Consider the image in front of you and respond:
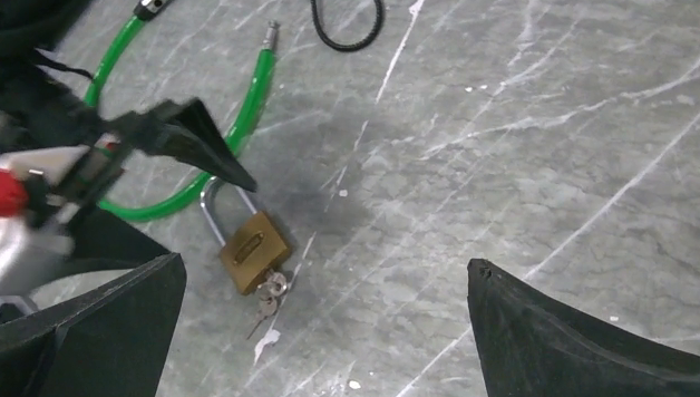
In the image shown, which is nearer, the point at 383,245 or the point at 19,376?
the point at 19,376

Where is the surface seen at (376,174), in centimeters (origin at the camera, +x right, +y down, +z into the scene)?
(2.0, -1.8, 37.5)

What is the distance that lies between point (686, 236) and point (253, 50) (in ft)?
1.26

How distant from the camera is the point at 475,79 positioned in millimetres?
356

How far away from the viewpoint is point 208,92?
1.602 ft

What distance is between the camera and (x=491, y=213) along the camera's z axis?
0.33 m

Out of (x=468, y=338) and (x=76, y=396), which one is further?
(x=468, y=338)

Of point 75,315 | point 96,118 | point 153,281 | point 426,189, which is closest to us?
point 75,315

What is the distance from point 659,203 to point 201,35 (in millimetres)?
449

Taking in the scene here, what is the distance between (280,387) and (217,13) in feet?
1.25

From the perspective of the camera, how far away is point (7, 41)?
26.3cm

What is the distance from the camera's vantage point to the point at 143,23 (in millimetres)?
570

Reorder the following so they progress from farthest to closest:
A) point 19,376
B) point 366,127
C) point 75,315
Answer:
point 366,127, point 75,315, point 19,376

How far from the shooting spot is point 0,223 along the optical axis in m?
0.21

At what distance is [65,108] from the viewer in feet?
0.95

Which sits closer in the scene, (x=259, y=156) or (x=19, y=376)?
(x=19, y=376)

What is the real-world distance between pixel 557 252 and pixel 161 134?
0.25 metres

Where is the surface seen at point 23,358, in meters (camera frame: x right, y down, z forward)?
(-0.051, 0.025, 0.074)

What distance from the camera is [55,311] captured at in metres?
0.10

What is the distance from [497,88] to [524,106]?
0.080 ft

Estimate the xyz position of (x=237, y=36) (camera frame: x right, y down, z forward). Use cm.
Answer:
(-11.4, -16.4, 48.9)

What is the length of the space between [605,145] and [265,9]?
13.28 inches

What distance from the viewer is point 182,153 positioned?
0.30 meters
